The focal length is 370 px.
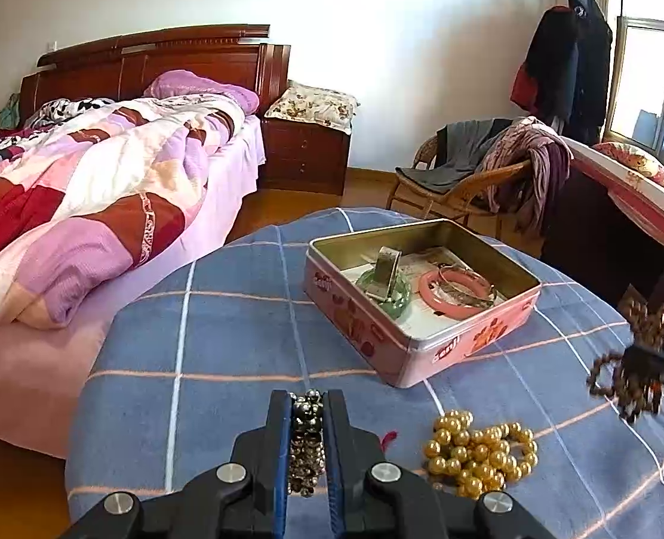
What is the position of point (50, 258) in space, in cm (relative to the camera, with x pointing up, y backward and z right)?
(2.7, -42.1, -40.7)

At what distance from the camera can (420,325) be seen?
0.318 metres

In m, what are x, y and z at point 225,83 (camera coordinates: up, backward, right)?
(1.162, -1.991, -0.626)

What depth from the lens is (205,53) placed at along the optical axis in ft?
6.334

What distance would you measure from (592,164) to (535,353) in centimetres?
139.5

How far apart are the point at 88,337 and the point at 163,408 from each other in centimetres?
35.5

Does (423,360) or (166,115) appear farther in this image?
(166,115)

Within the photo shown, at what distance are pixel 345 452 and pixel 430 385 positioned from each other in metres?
0.201

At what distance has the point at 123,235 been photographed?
524 mm

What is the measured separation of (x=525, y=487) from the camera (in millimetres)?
185

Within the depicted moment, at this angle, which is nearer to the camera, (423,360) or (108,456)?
(108,456)

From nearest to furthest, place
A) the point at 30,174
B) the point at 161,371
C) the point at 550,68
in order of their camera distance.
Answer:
the point at 161,371 < the point at 30,174 < the point at 550,68

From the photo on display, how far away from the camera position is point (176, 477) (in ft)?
0.533

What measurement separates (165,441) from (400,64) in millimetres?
2598

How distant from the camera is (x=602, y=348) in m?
0.315

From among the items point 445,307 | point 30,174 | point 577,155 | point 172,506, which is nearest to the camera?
point 172,506

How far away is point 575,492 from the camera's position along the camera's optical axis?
178 mm

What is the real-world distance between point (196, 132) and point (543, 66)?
80.07 inches

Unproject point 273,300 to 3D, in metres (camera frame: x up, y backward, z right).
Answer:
(-0.027, -0.316, -0.051)

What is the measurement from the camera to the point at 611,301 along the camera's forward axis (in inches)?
59.10

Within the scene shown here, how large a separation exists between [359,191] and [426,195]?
1.152m

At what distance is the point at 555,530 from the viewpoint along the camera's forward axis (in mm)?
154
